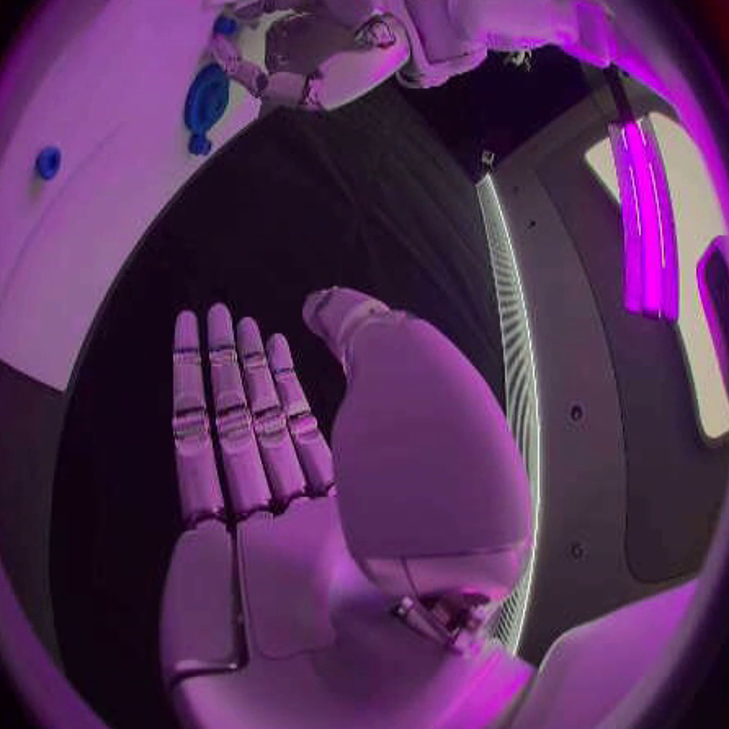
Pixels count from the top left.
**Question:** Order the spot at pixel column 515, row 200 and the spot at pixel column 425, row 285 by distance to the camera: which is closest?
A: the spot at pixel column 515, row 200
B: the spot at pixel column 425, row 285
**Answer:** B

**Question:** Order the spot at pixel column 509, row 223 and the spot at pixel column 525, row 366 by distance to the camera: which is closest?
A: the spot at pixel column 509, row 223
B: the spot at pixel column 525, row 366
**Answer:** B

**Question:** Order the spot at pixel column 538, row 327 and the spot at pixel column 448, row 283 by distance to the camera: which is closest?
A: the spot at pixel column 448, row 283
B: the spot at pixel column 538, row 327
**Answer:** A

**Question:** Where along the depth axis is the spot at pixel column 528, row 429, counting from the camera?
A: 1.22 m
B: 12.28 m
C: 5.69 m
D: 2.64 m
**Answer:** A

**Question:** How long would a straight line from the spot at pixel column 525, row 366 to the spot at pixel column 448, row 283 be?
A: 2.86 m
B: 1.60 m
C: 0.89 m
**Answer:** C

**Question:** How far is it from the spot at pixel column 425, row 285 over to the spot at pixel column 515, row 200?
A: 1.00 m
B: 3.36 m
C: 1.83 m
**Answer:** C

